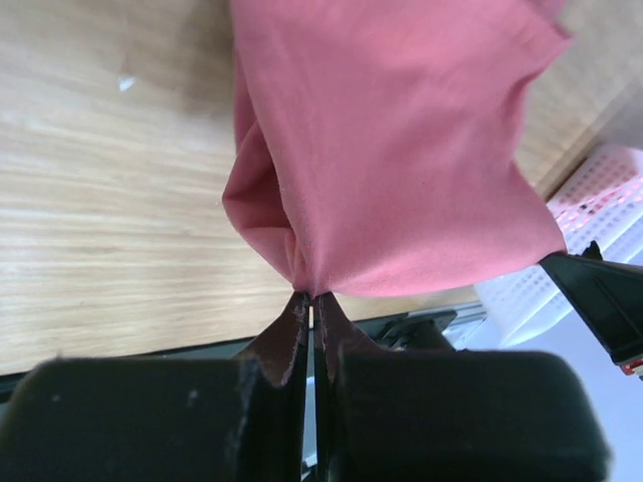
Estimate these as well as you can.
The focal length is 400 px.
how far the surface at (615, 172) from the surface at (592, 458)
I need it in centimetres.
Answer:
59.2 cm
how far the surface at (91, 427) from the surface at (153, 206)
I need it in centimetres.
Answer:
22.0 cm
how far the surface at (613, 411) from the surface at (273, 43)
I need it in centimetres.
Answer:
83.4 cm
